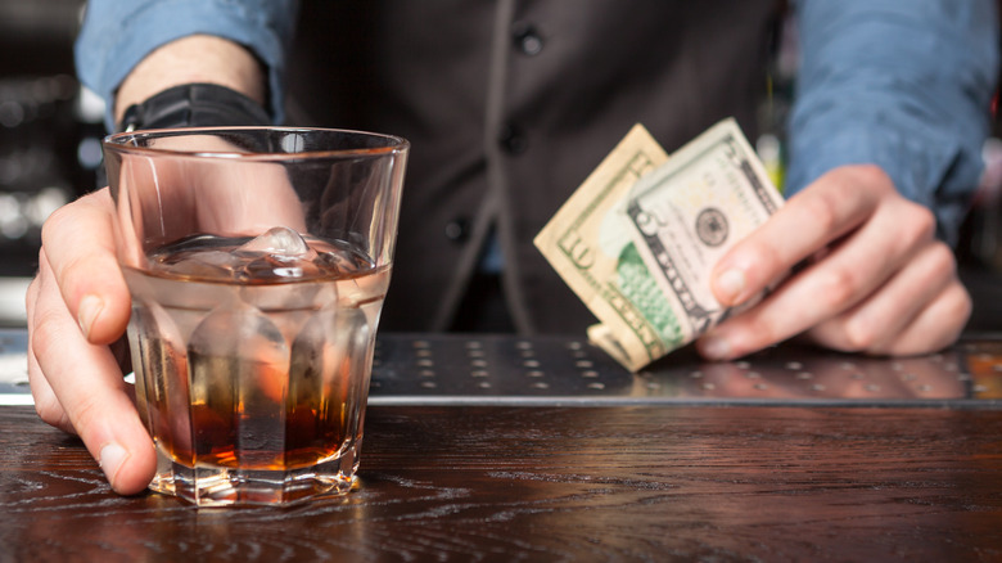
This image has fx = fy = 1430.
When the glass rim and the black wristband are compared by distance to the camera, the closer is the glass rim.
Measured end to end, the glass rim is approximately 9 centimeters.
